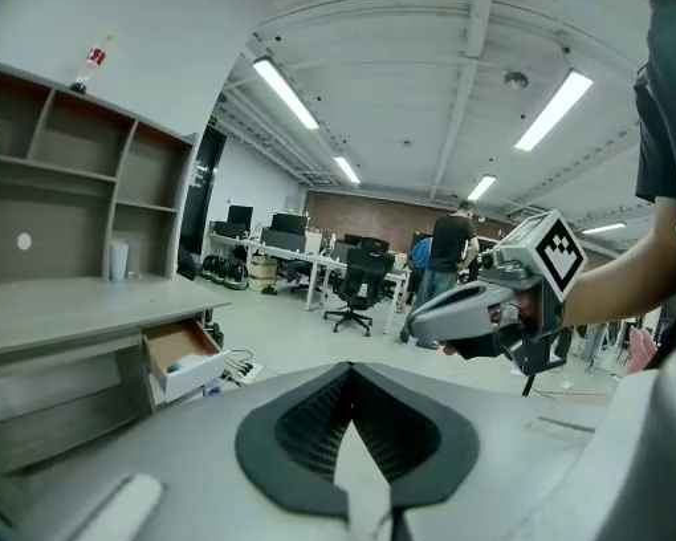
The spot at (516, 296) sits 0.15 meters from the camera.
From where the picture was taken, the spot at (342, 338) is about 2.14 meters away.
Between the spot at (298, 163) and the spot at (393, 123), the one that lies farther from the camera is the spot at (298, 163).
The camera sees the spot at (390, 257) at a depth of 2.09 meters.
